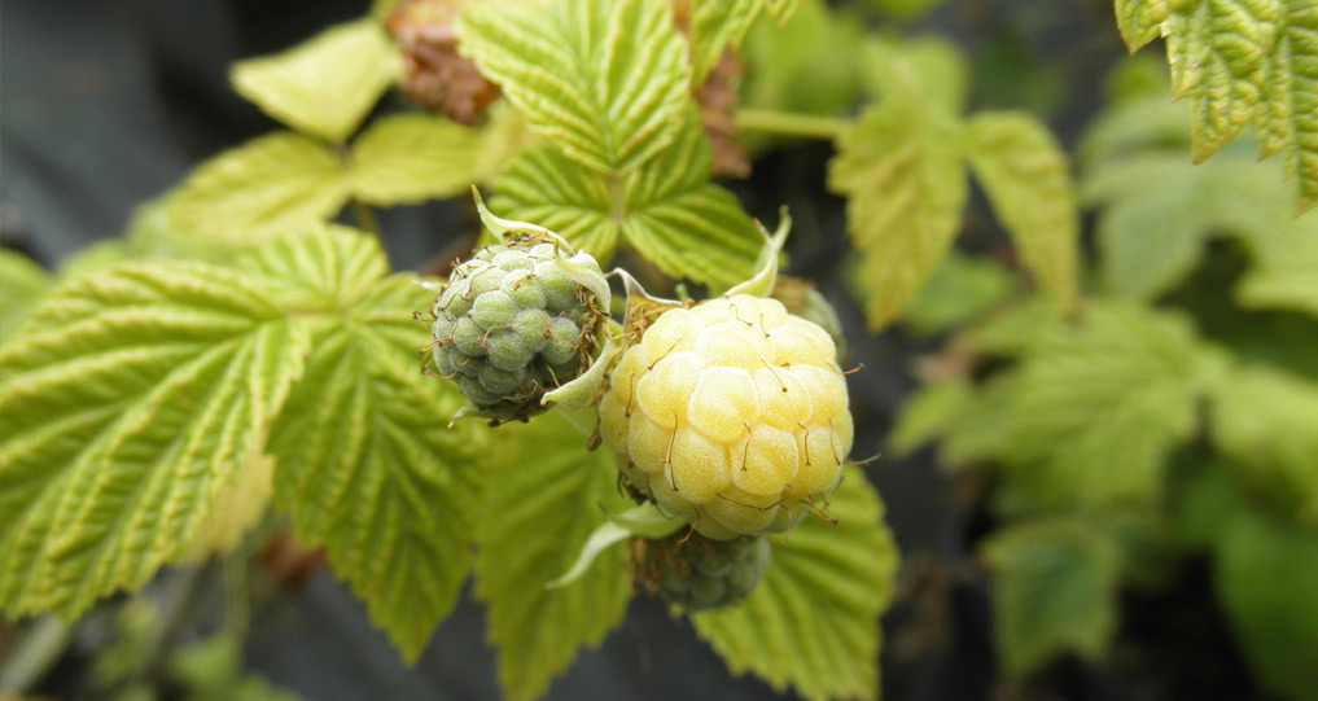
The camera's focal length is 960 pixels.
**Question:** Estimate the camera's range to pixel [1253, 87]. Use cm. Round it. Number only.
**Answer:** 7

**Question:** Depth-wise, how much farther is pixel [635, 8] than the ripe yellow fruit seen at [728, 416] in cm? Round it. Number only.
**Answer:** 2

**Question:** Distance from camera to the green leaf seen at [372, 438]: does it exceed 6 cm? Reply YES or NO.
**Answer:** YES

